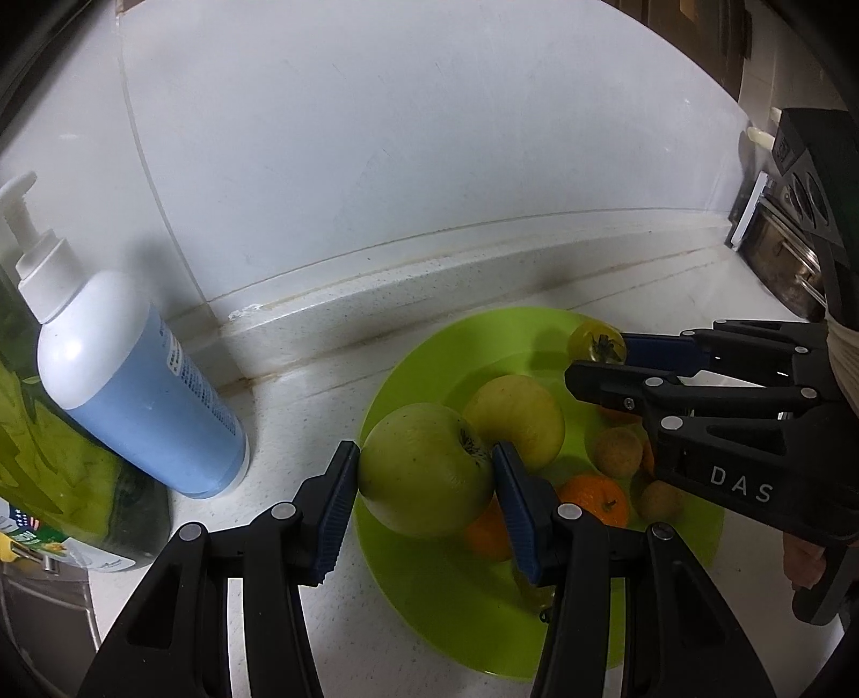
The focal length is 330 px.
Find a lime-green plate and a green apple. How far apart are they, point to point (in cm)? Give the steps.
Lime-green plate: pixel (463, 602), depth: about 11.7 cm
Green apple: pixel (424, 471), depth: about 9.4 cm
Offset across the image: about 7.4 cm
Depth offset = 11.7 - 9.4 = 2.3 cm
Straight-line distance = sqrt(offset across the image^2 + depth offset^2) = sqrt(7.4^2 + 2.3^2) = 7.7 cm
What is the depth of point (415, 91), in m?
0.125
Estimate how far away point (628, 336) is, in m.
0.142
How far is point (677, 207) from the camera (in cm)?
27.8
